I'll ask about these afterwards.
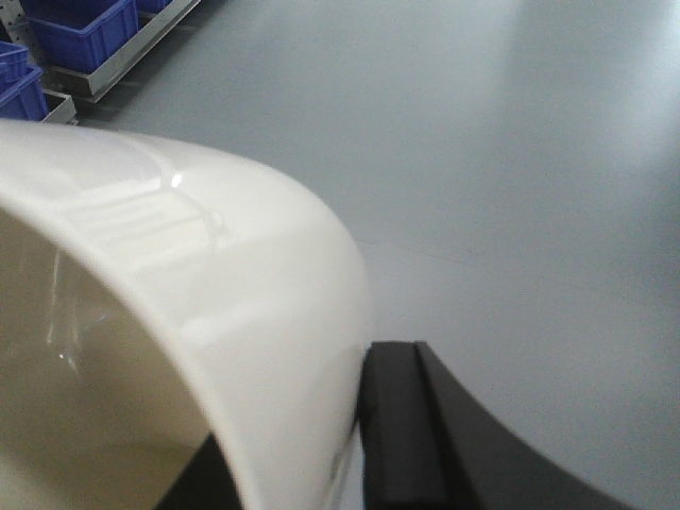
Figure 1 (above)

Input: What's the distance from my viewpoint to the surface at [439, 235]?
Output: 149.9cm
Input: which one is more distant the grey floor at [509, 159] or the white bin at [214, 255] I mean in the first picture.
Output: The grey floor
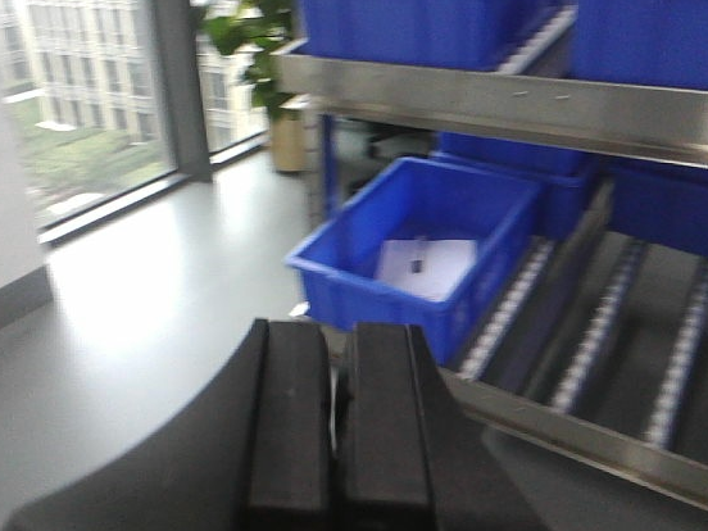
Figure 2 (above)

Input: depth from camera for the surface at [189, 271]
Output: 193.0cm
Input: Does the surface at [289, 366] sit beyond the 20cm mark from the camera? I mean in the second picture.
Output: No
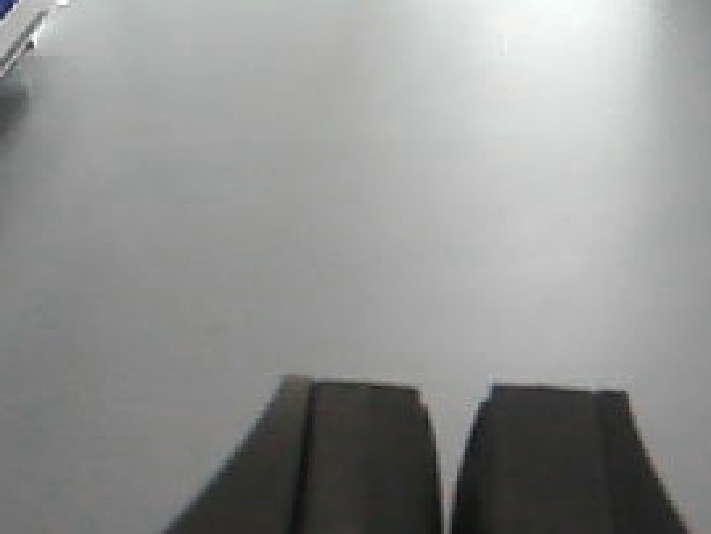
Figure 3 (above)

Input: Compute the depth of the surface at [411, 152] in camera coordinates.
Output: 223.8cm
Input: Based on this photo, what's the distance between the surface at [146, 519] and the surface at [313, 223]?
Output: 69.6cm
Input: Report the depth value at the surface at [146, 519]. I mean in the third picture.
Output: 146.8cm
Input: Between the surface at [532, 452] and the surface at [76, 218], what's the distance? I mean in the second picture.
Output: 156.8cm
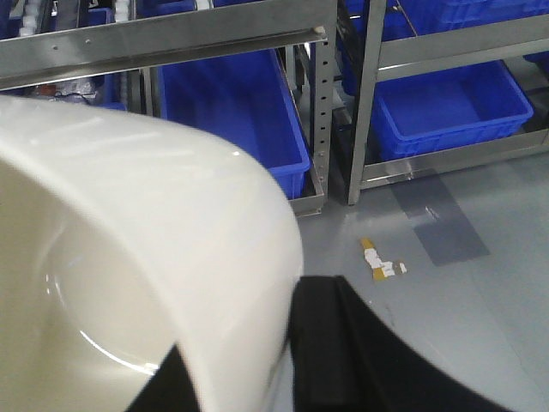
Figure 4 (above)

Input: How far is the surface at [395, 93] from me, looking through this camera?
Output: 154.5cm
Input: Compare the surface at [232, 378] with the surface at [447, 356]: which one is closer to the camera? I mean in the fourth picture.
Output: The surface at [232, 378]
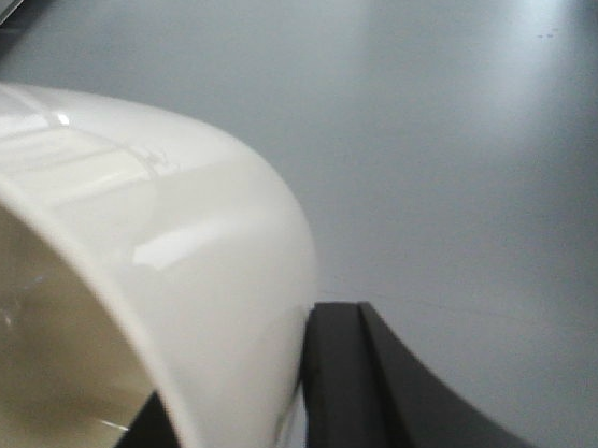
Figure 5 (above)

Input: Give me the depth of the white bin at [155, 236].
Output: 8.5cm
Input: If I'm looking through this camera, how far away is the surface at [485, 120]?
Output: 164.9cm
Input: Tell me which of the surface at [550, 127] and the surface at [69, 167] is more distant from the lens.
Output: The surface at [550, 127]
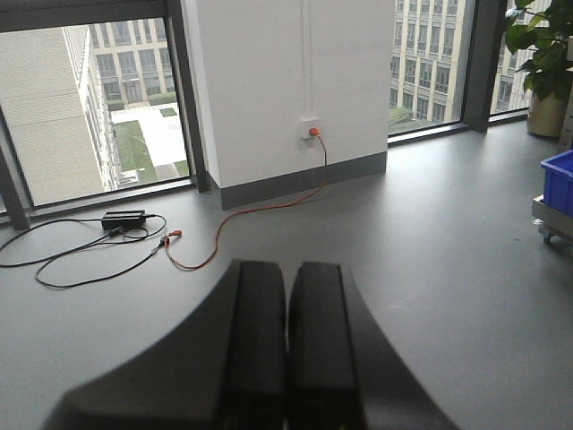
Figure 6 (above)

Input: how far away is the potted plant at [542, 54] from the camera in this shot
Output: 248.1cm
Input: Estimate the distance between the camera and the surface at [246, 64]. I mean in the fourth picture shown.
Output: 136.4cm
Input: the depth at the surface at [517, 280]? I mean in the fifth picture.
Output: 128.5cm
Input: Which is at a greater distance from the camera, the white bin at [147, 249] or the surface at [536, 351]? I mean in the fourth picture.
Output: The surface at [536, 351]
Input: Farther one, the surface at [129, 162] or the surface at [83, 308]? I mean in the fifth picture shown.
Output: The surface at [83, 308]
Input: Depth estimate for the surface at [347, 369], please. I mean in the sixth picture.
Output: 8.0cm
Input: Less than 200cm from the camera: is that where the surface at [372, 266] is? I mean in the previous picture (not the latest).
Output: Yes
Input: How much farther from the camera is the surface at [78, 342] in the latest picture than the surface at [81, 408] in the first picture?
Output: 117.1cm
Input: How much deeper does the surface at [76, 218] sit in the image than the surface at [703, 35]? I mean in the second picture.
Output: 127.5cm
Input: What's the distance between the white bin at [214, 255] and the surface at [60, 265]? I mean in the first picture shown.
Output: 9.6cm
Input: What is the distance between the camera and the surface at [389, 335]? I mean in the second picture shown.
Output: 11.0cm
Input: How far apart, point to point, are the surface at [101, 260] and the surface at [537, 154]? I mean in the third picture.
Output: 74.4cm
